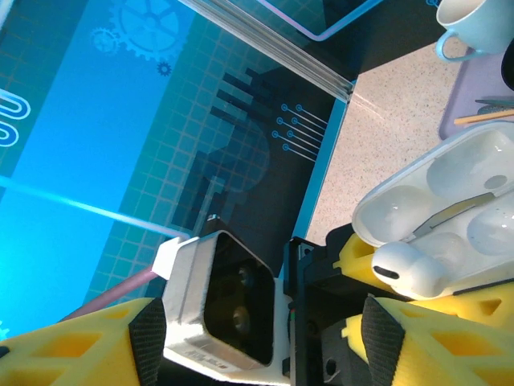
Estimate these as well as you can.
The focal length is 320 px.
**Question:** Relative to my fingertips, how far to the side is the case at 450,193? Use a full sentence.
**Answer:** In the left-right direction, the case at 450,193 is displaced from the claw by 6.0 centimeters right.

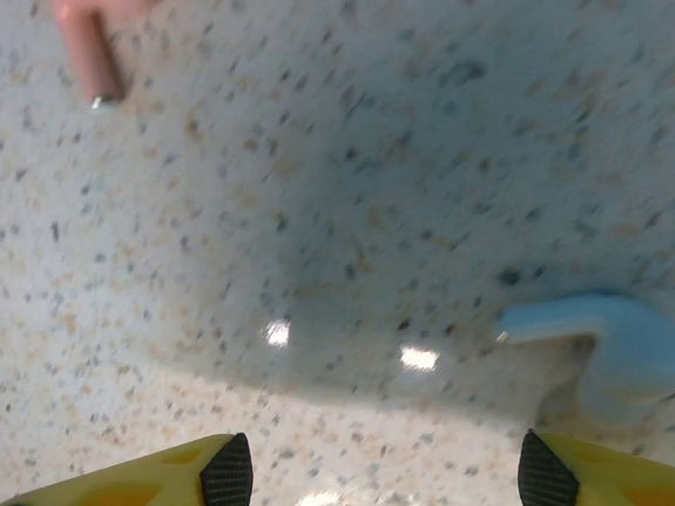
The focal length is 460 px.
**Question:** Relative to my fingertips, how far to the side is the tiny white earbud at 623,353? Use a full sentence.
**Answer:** In the left-right direction, the tiny white earbud at 623,353 is displaced from the claw by 4.5 centimeters right.

